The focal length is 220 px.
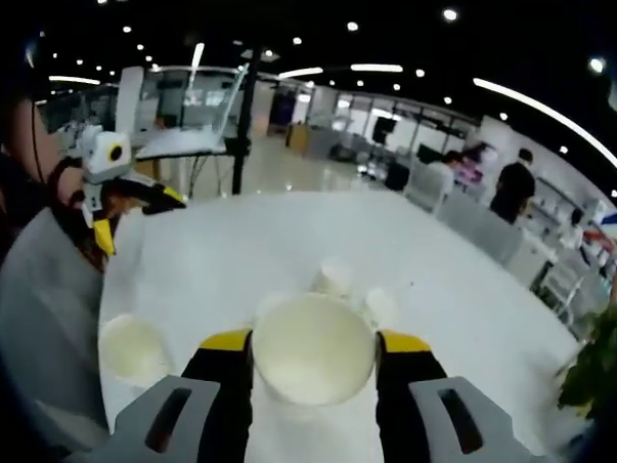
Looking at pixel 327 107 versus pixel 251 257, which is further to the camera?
pixel 327 107

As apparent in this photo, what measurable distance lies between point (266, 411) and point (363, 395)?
0.406 feet

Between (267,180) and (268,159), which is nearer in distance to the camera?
(267,180)

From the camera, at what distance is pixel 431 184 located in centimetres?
190.0

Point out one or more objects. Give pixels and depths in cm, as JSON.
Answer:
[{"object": "dark stand pole", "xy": [244, 121], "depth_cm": 63.2}, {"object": "white paper cup", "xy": [314, 351], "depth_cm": 10.0}, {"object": "white table", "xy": [281, 234], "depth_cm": 50.7}]

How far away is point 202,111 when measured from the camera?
4.840m

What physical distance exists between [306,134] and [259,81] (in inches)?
92.51

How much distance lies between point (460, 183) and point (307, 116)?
452.7 cm

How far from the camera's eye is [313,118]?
17.577 ft

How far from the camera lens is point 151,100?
13.329ft

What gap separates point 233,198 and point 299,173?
3.541 metres

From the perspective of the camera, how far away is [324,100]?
204.03 inches

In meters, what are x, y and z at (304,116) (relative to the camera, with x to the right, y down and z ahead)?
(-0.125, -3.207, 5.455)

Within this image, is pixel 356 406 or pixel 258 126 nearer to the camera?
pixel 356 406

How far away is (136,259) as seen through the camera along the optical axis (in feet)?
1.045

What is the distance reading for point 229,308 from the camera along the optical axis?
29.7 cm

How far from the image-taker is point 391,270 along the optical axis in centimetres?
47.1

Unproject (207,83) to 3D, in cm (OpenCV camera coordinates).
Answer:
(-280.5, -409.5, 448.8)
